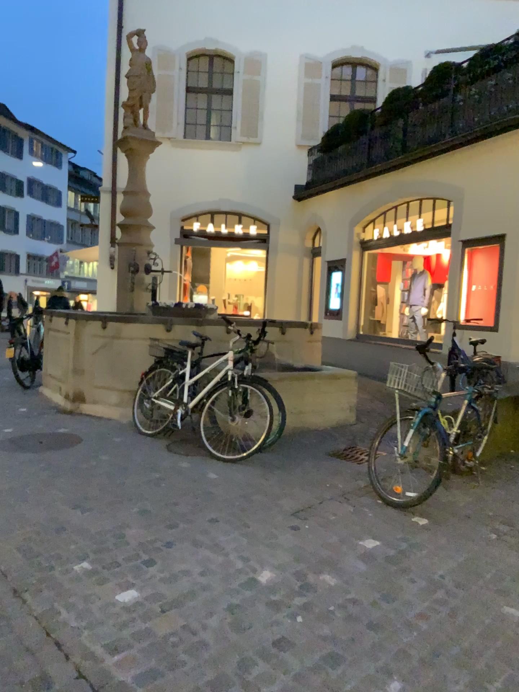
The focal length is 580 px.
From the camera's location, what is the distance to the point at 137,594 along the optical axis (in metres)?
2.63

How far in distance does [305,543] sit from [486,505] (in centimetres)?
138

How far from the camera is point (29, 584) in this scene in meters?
2.72

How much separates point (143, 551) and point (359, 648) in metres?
1.28

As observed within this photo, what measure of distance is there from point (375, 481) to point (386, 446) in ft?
0.82

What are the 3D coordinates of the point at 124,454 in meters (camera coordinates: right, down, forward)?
(-1.09, 0.94, 4.71)

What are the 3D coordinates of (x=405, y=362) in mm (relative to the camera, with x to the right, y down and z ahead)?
(1038, 168, 4074)

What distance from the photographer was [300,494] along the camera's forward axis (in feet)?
13.0

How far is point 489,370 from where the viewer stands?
163 inches

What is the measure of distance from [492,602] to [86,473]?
9.34ft

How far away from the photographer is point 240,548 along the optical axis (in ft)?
10.2

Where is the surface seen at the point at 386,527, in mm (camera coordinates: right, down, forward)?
(763, 1124, 3438)

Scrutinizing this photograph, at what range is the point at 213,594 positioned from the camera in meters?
2.64

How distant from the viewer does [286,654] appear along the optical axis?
2234 millimetres

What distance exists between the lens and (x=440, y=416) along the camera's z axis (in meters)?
3.76

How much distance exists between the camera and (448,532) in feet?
11.1

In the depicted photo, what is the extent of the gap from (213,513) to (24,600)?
1.27 m
